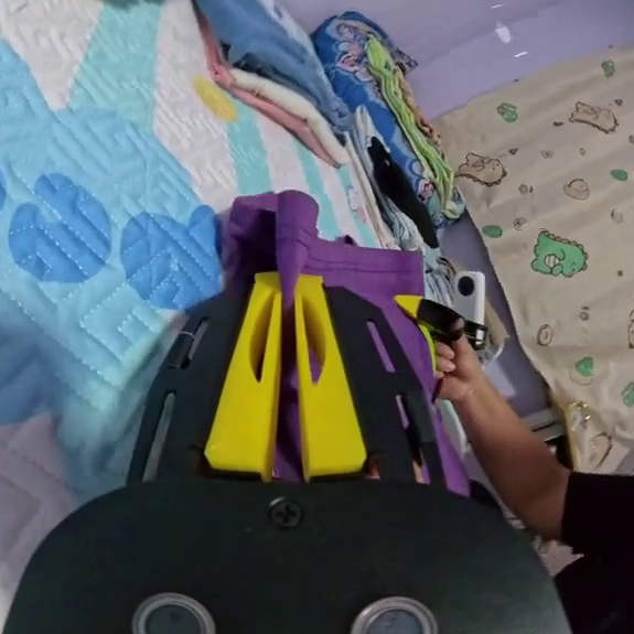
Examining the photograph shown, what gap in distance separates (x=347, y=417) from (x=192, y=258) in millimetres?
174

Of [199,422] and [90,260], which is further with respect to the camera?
[90,260]

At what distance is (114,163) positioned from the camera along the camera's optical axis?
0.164 m

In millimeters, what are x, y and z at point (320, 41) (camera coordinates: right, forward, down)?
(41, 1116, -1300)

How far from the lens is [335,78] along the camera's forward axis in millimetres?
1091

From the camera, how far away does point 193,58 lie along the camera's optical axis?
272mm

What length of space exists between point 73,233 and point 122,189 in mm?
52

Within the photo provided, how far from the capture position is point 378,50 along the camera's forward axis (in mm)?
1135

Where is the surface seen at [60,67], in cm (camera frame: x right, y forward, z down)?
(-18.6, 12.7, -17.4)

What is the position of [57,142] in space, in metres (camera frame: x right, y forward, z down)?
(-0.159, 0.128, -0.102)

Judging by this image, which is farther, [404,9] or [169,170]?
[404,9]

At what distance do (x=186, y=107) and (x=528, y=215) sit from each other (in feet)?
5.073

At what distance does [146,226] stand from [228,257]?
0.072 metres

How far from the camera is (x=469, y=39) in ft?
4.288

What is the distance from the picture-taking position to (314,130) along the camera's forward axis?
473 millimetres

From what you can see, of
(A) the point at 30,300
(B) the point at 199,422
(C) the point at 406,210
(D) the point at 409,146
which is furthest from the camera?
(D) the point at 409,146

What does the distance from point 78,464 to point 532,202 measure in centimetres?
171.4

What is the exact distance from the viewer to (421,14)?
1.140 metres

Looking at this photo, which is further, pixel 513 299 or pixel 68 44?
pixel 513 299

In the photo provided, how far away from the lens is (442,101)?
1441mm

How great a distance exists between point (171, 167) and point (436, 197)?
116.4 centimetres

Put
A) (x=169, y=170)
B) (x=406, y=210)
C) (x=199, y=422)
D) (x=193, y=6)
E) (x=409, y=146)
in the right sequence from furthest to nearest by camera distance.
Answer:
(x=409, y=146) > (x=406, y=210) > (x=193, y=6) > (x=169, y=170) > (x=199, y=422)

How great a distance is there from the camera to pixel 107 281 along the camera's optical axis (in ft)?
0.476
